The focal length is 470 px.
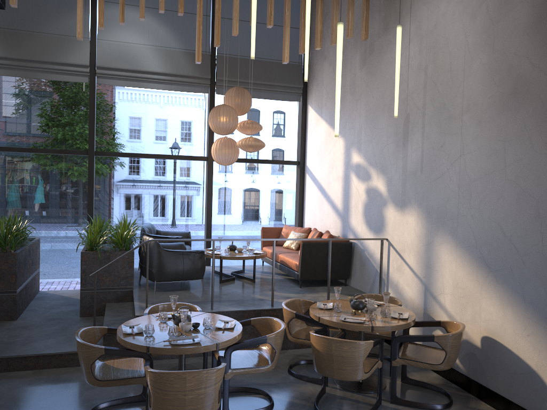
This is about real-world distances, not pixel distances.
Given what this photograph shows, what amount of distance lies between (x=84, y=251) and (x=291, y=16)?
19.1ft

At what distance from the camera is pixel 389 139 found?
639 centimetres

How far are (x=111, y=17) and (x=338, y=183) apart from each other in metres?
4.84

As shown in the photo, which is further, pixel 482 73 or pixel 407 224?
pixel 407 224

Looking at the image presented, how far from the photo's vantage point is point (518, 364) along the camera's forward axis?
4.25 metres

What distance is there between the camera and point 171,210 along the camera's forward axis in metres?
25.4

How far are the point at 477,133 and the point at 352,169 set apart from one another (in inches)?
107

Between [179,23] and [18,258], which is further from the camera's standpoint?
[179,23]

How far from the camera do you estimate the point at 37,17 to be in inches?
308

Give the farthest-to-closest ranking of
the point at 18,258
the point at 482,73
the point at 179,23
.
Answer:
the point at 179,23 > the point at 18,258 > the point at 482,73

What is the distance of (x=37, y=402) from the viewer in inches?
170

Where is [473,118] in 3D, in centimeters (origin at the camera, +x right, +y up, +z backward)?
(205, 89, -485)

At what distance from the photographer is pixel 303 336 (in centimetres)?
514

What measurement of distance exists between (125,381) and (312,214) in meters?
5.56

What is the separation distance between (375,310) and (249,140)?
3604 millimetres

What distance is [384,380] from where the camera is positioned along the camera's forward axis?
198 inches

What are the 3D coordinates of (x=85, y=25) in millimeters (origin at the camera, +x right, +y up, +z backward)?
(-3188, 3043, -8044)

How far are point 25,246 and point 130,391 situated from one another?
10.2 feet

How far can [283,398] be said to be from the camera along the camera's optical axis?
4570 mm

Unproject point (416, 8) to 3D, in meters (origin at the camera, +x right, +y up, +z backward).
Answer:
(1.76, 2.42, -5.84)

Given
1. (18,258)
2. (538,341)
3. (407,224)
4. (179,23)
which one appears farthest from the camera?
(179,23)

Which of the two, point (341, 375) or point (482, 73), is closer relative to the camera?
point (341, 375)

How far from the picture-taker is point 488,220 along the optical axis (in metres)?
4.63
